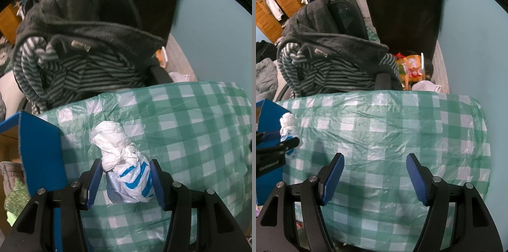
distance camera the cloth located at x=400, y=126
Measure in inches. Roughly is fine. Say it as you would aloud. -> ten inches
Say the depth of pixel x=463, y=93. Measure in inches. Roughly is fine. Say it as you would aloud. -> sixteen inches
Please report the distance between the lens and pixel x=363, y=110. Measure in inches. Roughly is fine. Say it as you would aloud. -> eleven inches
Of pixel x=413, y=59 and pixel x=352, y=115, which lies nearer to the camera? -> pixel x=352, y=115
